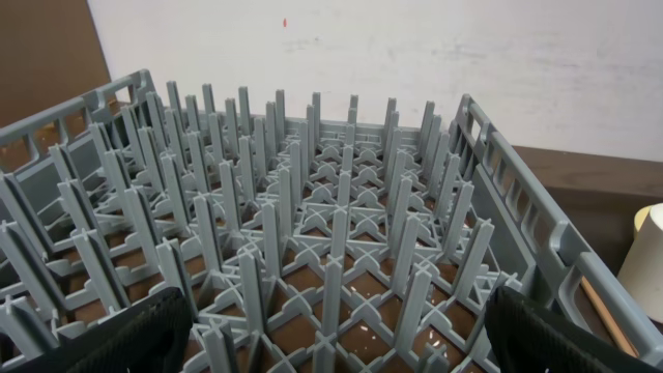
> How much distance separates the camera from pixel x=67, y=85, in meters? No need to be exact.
0.55 meters
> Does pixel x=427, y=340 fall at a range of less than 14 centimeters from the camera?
No
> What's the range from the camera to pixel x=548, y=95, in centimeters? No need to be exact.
53 centimeters
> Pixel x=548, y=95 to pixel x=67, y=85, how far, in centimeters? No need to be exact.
78 centimeters
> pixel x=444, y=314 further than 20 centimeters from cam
Yes
